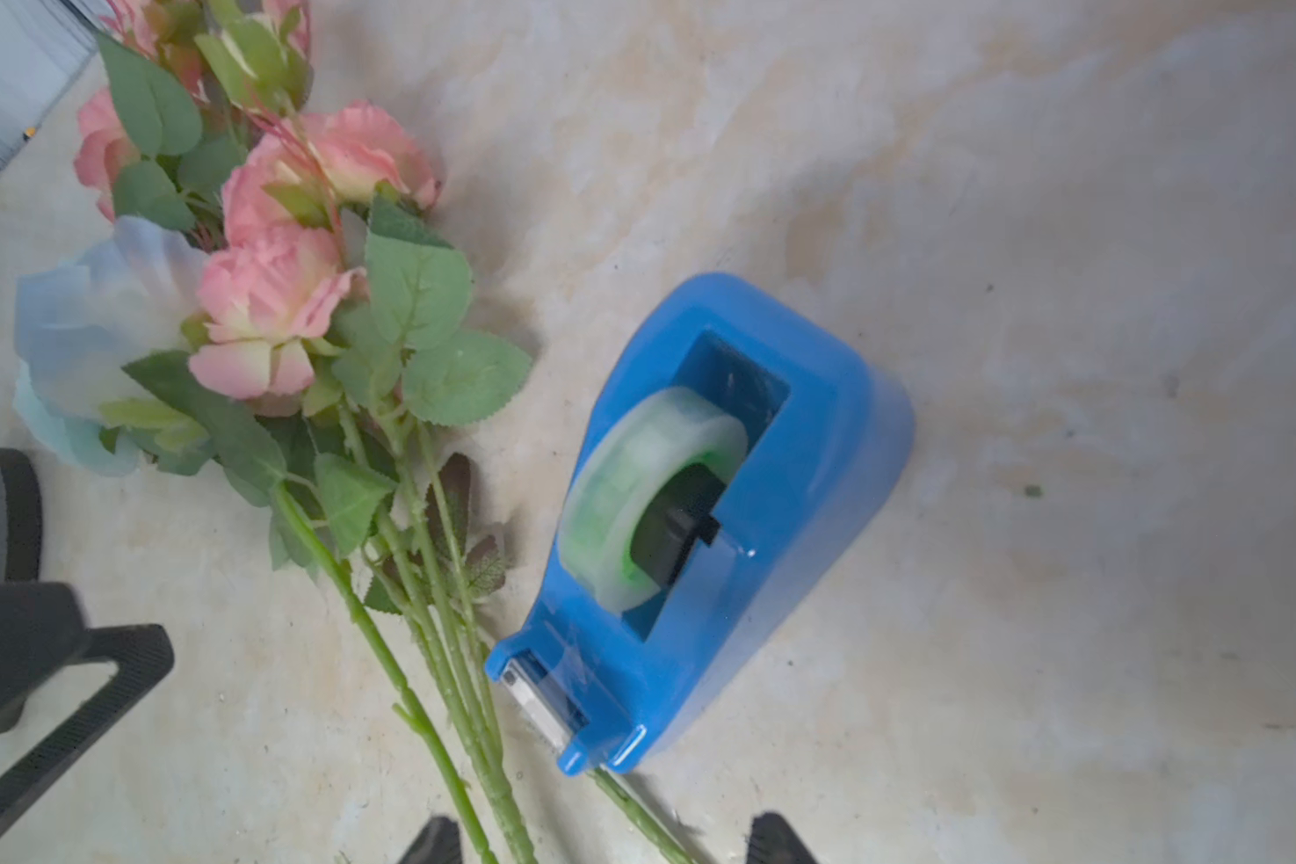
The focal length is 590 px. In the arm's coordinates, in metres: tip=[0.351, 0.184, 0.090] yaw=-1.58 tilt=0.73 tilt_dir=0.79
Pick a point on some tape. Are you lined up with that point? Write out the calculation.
Tape: pixel (645, 488)
Where the gripper would land if lowered vertically: (766, 680)
Gap right in the image ~ -0.006 m
Gap up in the image ~ 0.048 m
Image right, in the arm's axes = (cos(yaw), sin(yaw)) = (cos(-1.58), sin(-1.58)) = (-0.009, -1.000)
Image up, in the arm's axes = (-sin(yaw), cos(yaw)) = (1.000, -0.009)
Move = gap right * image right + gap up * image up = -0.006 * (-0.009, -1.000) + 0.048 * (1.000, -0.009) = (0.048, 0.006) m
New position = tip + move = (0.351, 0.184) + (0.048, 0.006) = (0.399, 0.190) m
Distance to move = sqrt(0.048**2 + 0.006**2) = 0.048 m
Lined up (within 0.02 m)? 0.048 >= 0.02, so no
